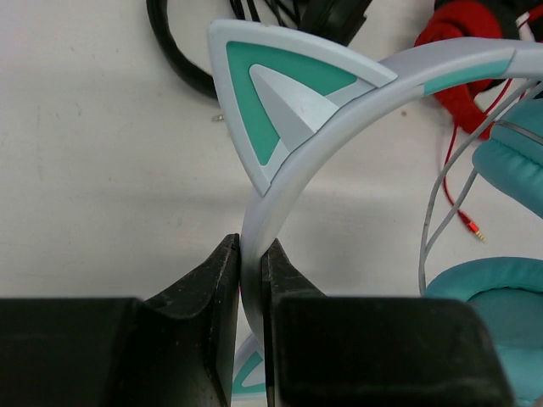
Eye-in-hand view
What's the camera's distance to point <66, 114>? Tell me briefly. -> Roughly 28.3 cm.
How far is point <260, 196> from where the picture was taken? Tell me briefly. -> Roughly 11.2 cm from the viewpoint.
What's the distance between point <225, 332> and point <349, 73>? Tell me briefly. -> About 8.2 cm, straight-line.
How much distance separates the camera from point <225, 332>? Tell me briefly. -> 9.5 cm.
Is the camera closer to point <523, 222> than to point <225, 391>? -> no
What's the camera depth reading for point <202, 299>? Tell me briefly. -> Somewhere near 8.0 cm.
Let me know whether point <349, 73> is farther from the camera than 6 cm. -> yes
